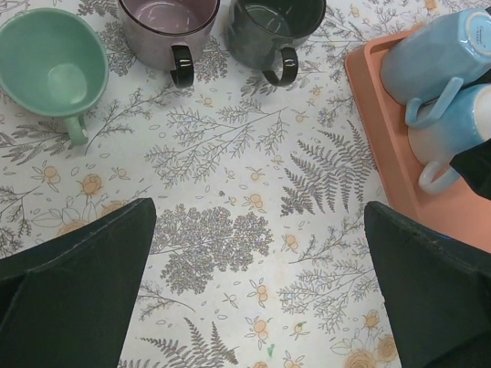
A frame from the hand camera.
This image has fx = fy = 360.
- If you numbered the dark mug at (278, 5) and the white mug at (485, 109) from left to right, which would get number 1: the dark mug at (278, 5) or the white mug at (485, 109)?
- The dark mug
- Tallying items from right to left across the image, does the white mug at (485, 109) get tallied before the dark mug at (278, 5)?
- Yes
- Placing a thin print of this photo face up on a lightbox and looking down, which side would the tray at (458, 214) appear on: right or left?
- Right
